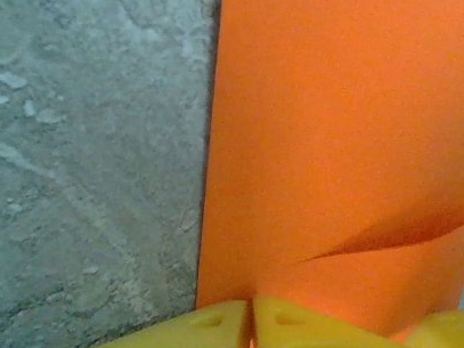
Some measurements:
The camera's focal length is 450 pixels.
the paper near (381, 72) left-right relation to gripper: right
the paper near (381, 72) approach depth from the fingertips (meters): 0.02
